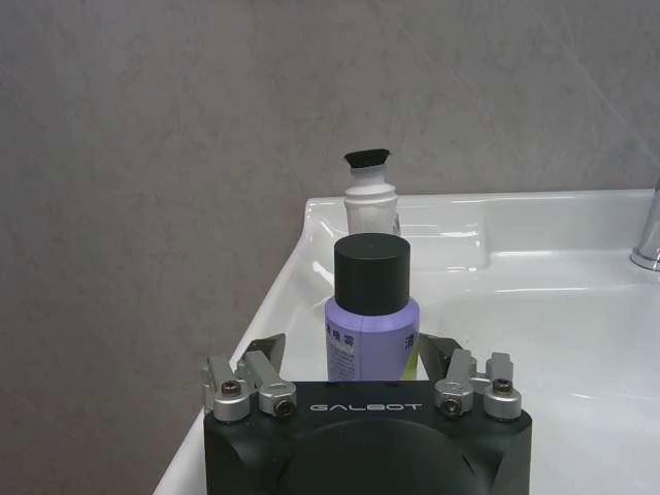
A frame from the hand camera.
Q1. The white washbasin at (526, 275) is how far from the camera?
A1. Around 43.9 centimetres.

Q2. I need the width of the black cap at (372, 262).
A2. Around 3.3 centimetres.

Q3. Determine the distance from the black cap at (372, 262) to the white washbasin at (526, 275).
A3. Around 33.2 centimetres.

Q4. Estimate depth: the purple bottle at (372, 315).
A4. Around 17.3 centimetres.

Q5. Where along the depth axis is the black cap at (372, 262), counting from the camera?
A5. Around 17.0 centimetres.

